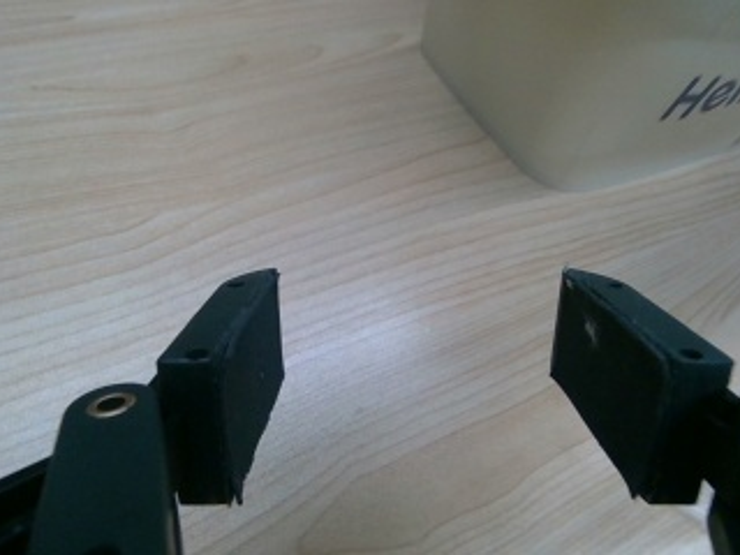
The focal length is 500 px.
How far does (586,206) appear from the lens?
226 mm

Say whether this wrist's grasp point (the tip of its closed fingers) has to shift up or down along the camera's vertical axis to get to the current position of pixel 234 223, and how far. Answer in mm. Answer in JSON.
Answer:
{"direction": "up", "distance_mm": 29}

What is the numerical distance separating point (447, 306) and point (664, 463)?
117mm

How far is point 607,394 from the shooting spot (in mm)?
84

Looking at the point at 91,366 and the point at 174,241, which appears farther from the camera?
the point at 174,241

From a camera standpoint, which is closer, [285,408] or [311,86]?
[285,408]

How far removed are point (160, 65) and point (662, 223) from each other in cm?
25.1

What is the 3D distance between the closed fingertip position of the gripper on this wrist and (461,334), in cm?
7.2

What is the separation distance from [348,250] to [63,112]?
5.72 inches

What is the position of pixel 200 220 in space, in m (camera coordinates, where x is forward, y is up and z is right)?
(0.196, 0.022, -0.066)

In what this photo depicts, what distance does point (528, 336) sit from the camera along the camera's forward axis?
0.18 m

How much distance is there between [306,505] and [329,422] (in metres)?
0.03

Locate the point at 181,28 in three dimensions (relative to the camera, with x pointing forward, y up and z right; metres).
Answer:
(0.269, 0.134, -0.102)

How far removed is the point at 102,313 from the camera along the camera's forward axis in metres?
0.17

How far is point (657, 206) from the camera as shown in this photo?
232 millimetres

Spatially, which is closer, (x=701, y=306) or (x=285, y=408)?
(x=285, y=408)

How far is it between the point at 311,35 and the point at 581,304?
0.24 metres

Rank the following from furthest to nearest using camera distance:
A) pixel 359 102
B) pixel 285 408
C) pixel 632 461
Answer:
pixel 359 102 → pixel 285 408 → pixel 632 461

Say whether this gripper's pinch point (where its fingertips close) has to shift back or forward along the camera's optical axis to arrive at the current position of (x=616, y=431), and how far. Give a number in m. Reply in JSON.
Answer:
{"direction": "back", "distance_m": 0.032}

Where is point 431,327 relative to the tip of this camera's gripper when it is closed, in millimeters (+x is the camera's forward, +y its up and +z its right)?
(67, -10, 12)

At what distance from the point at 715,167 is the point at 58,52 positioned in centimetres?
33.5

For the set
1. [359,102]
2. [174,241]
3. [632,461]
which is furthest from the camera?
[359,102]

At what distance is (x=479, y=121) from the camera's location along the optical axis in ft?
0.82

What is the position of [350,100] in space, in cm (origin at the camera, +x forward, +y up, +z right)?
(25.1, 8.8, -1.0)

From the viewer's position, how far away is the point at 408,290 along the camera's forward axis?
0.620ft

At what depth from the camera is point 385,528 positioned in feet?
0.46

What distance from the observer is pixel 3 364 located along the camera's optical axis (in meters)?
0.15
